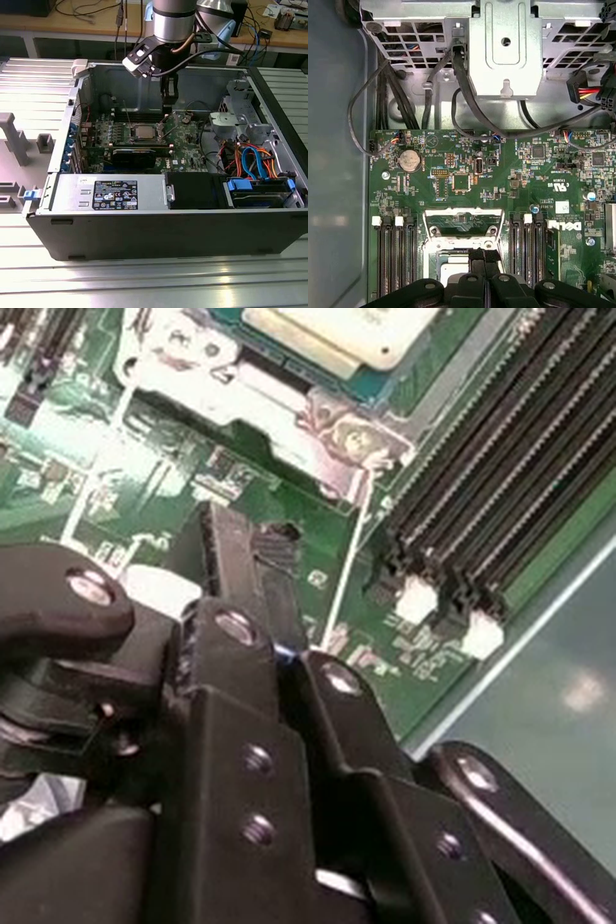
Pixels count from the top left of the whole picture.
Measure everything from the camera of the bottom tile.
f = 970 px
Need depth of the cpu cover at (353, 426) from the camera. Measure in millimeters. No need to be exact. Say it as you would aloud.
Two hundred twenty-seven millimetres.
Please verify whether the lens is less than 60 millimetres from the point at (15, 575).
No.
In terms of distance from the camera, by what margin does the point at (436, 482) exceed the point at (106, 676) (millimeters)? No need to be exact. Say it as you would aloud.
One hundred thirty-one millimetres.
